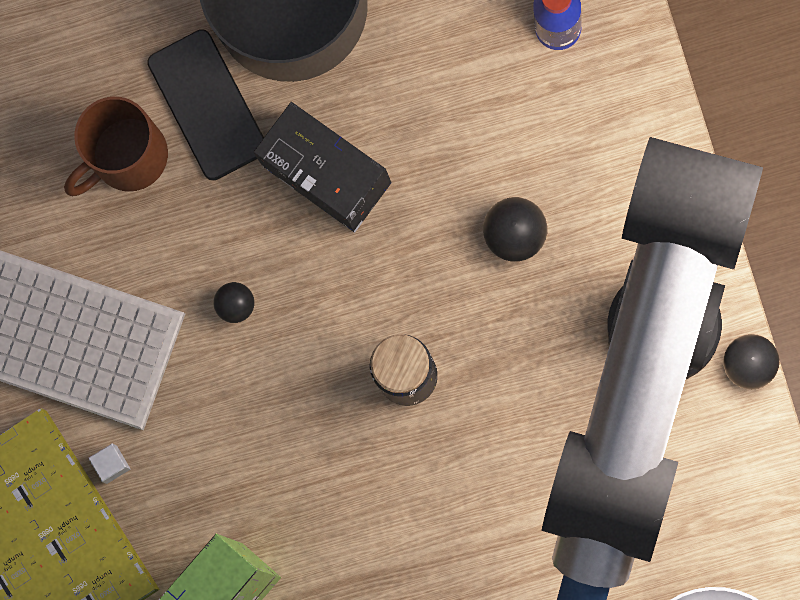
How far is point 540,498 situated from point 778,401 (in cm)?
26.4

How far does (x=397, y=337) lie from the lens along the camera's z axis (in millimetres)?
2559

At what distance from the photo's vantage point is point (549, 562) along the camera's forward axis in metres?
2.632

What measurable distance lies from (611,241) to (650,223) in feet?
1.915

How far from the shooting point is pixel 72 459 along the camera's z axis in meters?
2.655

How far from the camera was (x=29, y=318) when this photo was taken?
105.99 inches

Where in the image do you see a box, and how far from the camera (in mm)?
(322, 166), 2629 mm

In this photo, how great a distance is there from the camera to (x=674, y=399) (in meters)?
2.149

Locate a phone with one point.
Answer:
(206,104)

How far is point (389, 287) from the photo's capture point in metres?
2.686

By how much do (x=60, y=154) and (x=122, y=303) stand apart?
17.9cm

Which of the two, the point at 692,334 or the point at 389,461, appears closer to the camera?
the point at 692,334

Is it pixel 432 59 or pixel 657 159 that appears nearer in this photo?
pixel 657 159

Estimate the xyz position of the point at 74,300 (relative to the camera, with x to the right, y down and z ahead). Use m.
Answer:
(-0.341, 0.001, 2.691)

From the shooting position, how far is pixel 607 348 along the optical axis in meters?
2.659

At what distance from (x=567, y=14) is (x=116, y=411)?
2.039ft

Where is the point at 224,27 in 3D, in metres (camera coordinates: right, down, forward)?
(-0.187, -0.290, 2.735)

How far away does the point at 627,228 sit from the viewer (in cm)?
210.2

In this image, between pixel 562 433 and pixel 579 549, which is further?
pixel 562 433
